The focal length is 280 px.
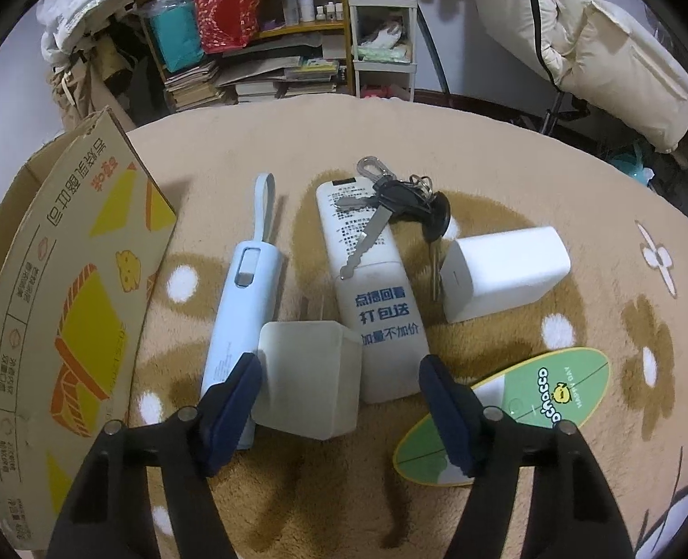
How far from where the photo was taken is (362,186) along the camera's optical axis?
0.181 meters

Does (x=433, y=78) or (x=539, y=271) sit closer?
(x=539, y=271)

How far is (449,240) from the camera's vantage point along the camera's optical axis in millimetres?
170

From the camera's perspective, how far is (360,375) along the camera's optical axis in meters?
0.122

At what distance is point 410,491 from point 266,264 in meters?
0.139

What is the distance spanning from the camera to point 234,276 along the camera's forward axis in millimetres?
138

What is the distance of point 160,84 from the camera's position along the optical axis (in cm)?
71.4

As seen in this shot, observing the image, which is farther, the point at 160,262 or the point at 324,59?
the point at 324,59

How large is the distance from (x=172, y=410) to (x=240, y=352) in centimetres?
6.6

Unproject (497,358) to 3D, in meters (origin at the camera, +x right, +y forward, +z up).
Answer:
(0.086, 0.134, -0.043)

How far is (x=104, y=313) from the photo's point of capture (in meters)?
0.112

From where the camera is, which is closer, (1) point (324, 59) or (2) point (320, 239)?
(2) point (320, 239)

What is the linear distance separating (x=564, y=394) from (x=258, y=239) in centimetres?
19.7

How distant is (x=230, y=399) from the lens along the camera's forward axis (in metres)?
0.078

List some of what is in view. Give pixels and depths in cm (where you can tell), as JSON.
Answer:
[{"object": "pale blue power bank", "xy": [241, 310], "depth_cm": 12.9}, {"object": "round beige rug", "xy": [296, 483], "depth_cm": 11.1}, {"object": "white charger cube", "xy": [309, 378], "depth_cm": 10.7}, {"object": "box", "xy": [71, 310]}, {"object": "white cart", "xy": [381, 40]}, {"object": "green oval card", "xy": [513, 411]}]

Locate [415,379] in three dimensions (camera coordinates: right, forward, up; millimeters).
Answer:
(34, 126, -48)

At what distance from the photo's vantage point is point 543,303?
5.69 inches

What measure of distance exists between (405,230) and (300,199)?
0.077m
